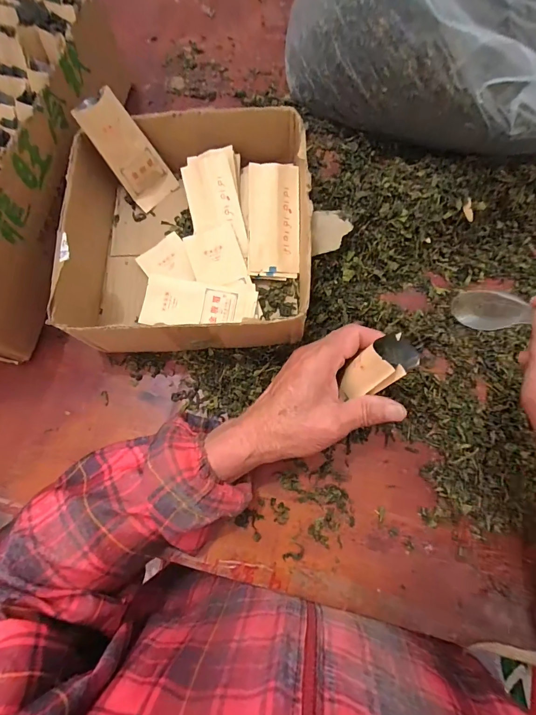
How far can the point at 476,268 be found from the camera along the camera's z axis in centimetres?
37.8

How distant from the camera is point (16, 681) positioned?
210mm

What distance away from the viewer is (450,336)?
36.8cm

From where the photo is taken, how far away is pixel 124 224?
0.402m

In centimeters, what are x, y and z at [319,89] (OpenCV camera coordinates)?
(5.8, -30.4, 40.8)

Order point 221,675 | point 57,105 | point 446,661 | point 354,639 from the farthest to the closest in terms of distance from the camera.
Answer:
point 57,105
point 446,661
point 354,639
point 221,675

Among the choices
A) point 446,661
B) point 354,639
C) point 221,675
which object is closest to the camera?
point 221,675

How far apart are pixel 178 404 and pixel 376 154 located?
1.189 ft

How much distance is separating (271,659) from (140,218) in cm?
41.7

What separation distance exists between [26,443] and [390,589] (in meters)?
0.364

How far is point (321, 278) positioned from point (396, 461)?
0.633ft

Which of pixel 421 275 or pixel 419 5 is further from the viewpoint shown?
pixel 421 275

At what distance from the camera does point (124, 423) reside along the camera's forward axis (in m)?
0.359

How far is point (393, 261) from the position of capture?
376mm

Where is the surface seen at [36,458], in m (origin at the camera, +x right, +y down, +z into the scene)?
(-0.226, 0.099, 0.352)

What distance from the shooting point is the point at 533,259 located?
38.6cm

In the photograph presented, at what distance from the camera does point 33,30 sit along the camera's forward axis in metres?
0.330

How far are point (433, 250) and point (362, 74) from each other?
18.8cm

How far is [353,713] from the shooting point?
21.0 centimetres

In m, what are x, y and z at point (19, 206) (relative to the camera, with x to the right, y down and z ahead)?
(-0.213, -0.129, 0.309)

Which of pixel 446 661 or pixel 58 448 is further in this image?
pixel 58 448

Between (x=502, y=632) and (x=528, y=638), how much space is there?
0.065 feet
